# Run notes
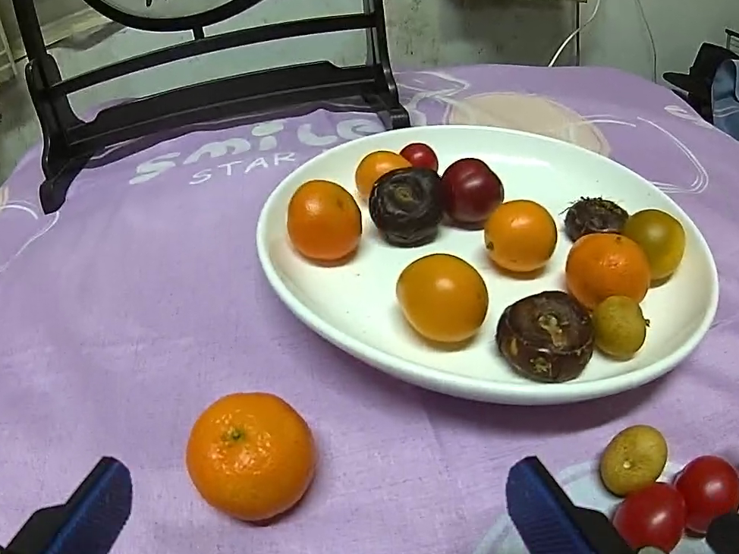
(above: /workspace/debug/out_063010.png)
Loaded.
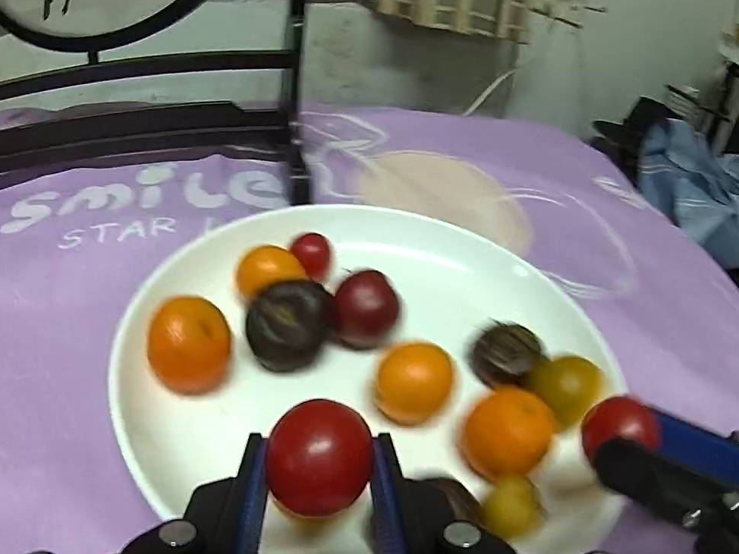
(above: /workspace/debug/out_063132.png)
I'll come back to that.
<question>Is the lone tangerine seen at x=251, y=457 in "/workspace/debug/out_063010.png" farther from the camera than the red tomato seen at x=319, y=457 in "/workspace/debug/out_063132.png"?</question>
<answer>yes</answer>
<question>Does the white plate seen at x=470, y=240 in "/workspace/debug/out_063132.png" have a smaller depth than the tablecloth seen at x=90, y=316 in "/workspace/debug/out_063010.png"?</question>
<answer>no</answer>
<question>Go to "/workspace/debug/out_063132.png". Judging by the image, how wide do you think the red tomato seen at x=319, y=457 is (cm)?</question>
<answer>2.6 cm</answer>
